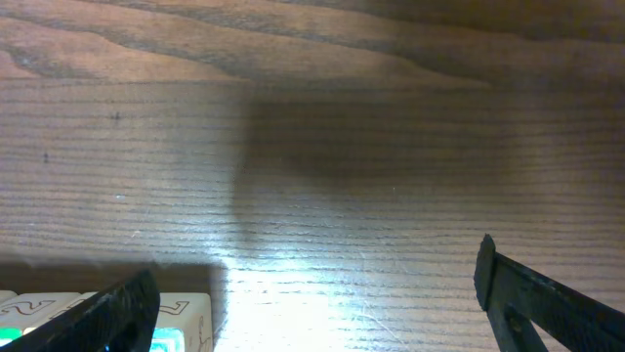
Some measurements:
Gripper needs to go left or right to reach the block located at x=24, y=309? left
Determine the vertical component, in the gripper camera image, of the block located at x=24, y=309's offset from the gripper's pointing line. 3.2 centimetres down
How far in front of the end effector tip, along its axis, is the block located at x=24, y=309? 2.1 centimetres
